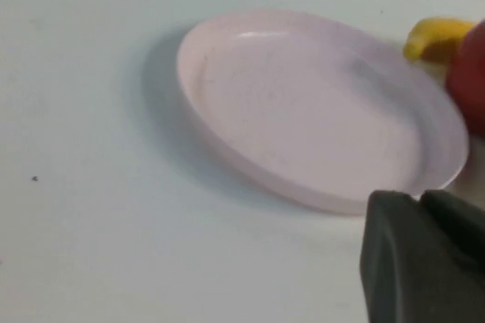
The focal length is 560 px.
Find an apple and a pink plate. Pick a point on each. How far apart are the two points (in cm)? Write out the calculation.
Apple: pixel (477, 77), depth ≈ 36.0 cm
Pink plate: pixel (318, 111), depth ≈ 36.7 cm
Gap across the image ≈ 10.1 cm
Depth gap = 36.7 − 36.0 = 0.7 cm
Distance = √(gap across the image² + depth gap²) = √(10.1² + 0.7²) = 10.1 cm
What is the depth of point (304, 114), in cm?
36.1
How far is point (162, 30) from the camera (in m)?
0.410
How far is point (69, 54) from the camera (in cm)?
36.6
